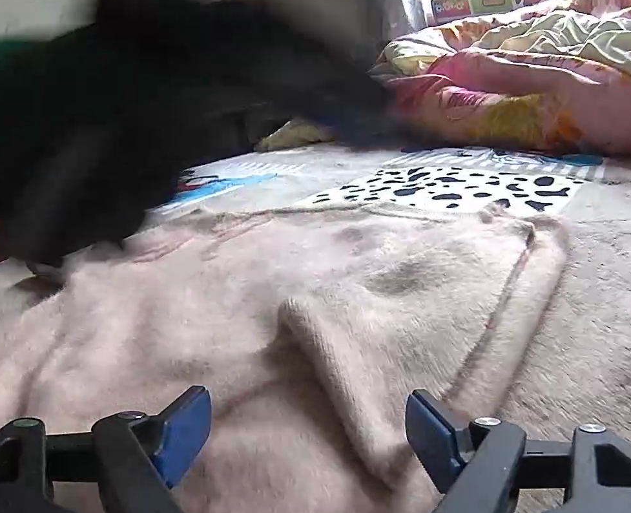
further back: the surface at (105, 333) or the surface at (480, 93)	the surface at (480, 93)
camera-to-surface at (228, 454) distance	16 centimeters
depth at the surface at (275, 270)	35 centimeters
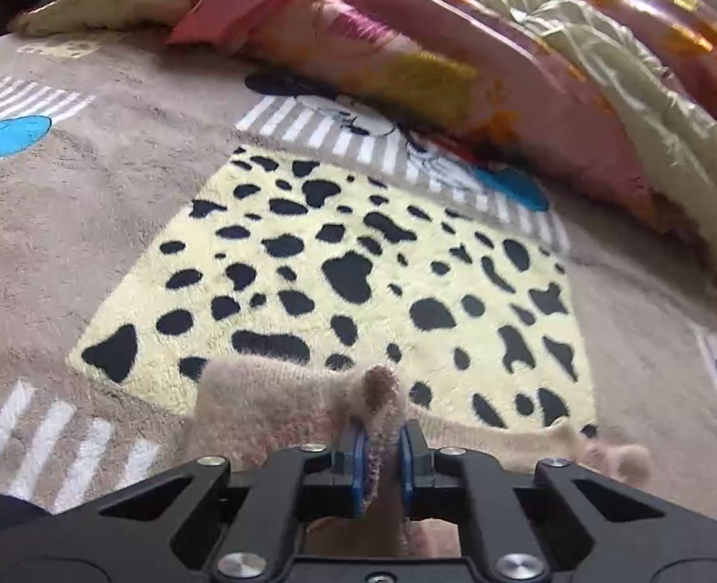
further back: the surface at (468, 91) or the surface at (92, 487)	the surface at (468, 91)
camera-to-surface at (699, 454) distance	27 centimeters
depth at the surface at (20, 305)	21 centimeters
